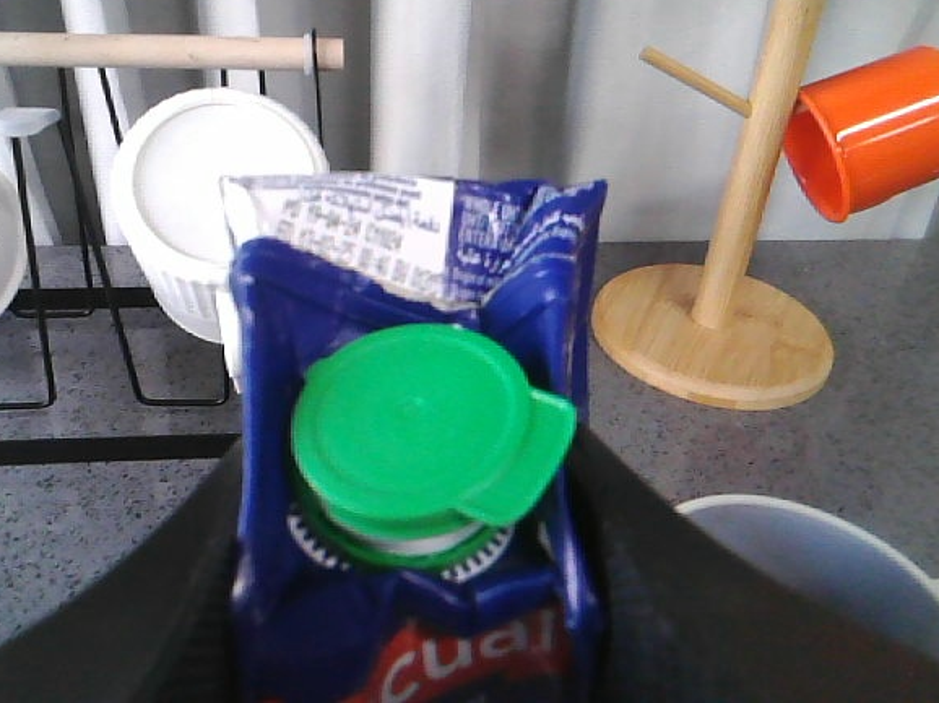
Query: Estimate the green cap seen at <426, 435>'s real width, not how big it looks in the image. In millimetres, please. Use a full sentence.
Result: In reality, the green cap seen at <426, 435> is 32 millimetres wide.
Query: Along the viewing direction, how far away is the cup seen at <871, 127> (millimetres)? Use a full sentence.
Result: From the viewpoint of this photo, the cup seen at <871, 127> is 387 millimetres away.
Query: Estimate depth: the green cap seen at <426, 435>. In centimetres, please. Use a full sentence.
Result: In this image, the depth of the green cap seen at <426, 435> is roughly 8.9 centimetres.
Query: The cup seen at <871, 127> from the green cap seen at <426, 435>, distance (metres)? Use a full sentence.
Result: The vector from the cup seen at <871, 127> to the green cap seen at <426, 435> has a length of 0.376 metres.
